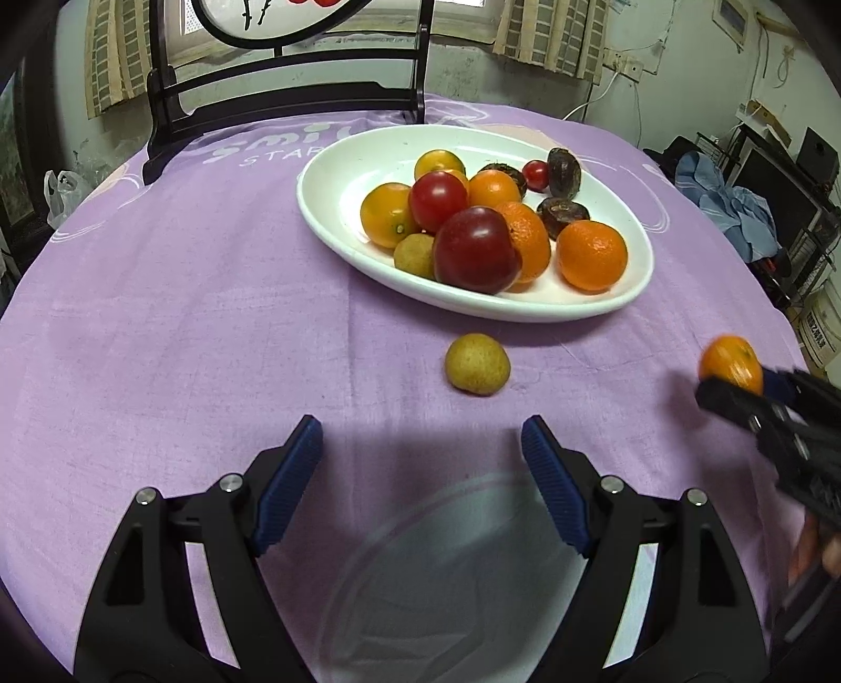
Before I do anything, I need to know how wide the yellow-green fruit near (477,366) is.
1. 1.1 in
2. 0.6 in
1. 1.1 in
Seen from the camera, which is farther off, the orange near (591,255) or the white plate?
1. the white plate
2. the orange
1. the white plate
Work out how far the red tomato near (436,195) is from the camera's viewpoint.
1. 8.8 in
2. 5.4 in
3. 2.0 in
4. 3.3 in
2. 5.4 in
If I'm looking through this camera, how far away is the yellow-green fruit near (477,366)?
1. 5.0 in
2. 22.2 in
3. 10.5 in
1. 5.0 in
